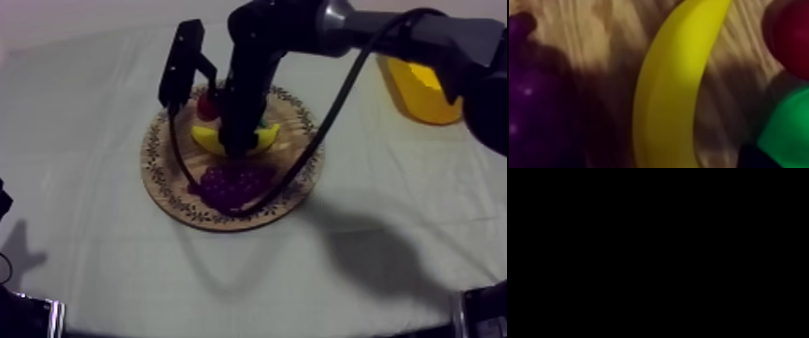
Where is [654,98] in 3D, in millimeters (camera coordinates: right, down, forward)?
(-2, 7, 148)

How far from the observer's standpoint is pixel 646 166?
158 mm

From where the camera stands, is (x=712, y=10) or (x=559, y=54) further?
(x=559, y=54)

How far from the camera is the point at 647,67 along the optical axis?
0.511ft

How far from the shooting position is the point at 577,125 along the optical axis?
166 millimetres

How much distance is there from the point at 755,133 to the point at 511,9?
0.164 m

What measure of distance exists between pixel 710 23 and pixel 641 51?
4.6 centimetres

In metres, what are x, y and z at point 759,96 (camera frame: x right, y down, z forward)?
(0.062, 0.007, 0.185)

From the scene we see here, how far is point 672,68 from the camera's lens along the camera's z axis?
0.478 ft

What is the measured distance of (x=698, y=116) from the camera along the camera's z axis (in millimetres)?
184

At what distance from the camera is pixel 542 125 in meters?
0.137

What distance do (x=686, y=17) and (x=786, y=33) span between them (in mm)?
52

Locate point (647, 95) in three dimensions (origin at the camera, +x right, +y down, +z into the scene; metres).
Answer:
(-0.006, 0.006, 0.151)

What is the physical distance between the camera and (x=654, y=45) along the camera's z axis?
15.6 cm

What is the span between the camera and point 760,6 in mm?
176

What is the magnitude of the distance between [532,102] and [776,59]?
0.461 feet

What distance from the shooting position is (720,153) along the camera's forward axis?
18.8 centimetres

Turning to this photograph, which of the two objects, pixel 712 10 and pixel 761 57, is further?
pixel 761 57

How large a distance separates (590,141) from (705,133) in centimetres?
7.0

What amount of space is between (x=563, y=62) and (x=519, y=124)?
0.053 meters

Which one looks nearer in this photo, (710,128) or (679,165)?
(679,165)
